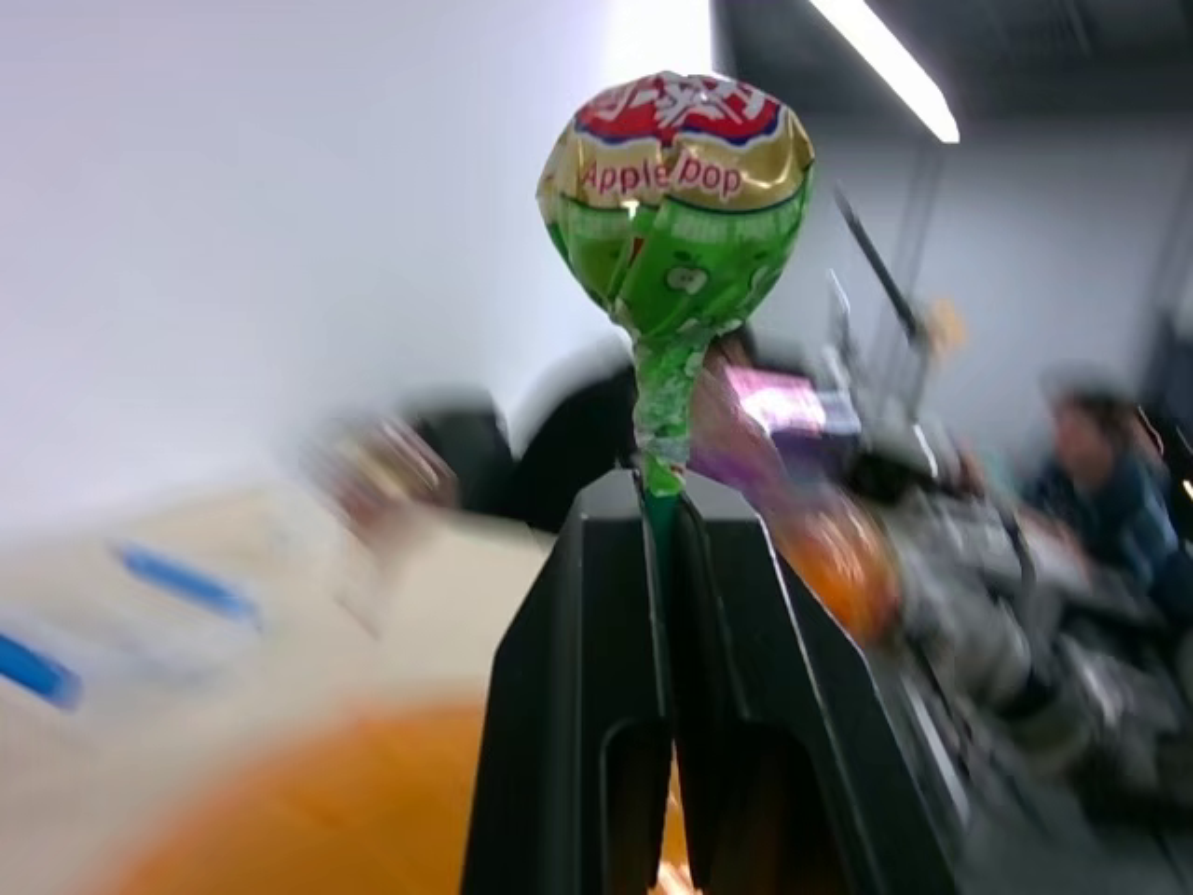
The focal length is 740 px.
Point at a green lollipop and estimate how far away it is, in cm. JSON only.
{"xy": [675, 207], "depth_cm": 8.4}
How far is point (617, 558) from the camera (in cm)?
7.1
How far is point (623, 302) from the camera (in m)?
0.091
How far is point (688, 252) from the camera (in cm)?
8.5
